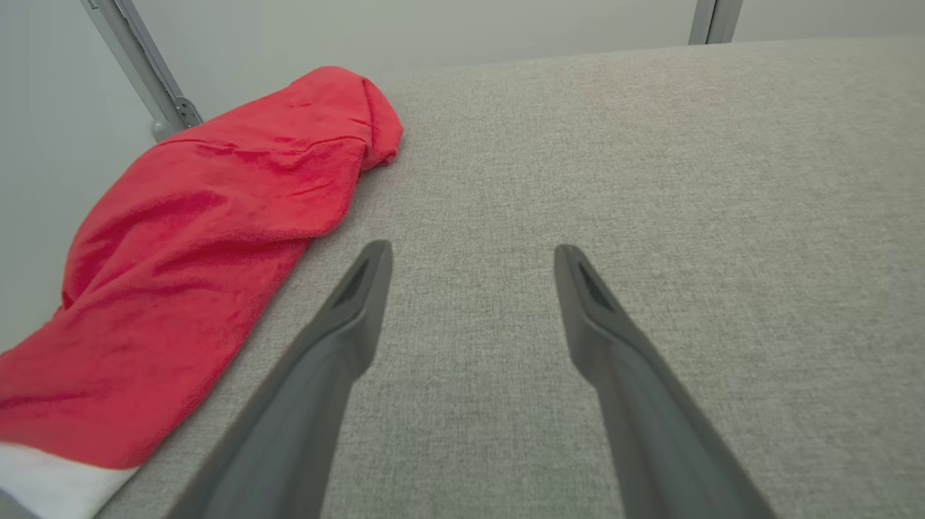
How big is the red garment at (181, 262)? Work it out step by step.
Actual span ≈ 24.9 cm
Edges: (30, 446), (341, 69)
Span in pixels = √((341 - 30)² + (446 - 69)²) = 489 px
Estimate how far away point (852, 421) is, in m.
0.126
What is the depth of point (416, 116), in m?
0.308
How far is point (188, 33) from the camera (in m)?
0.712
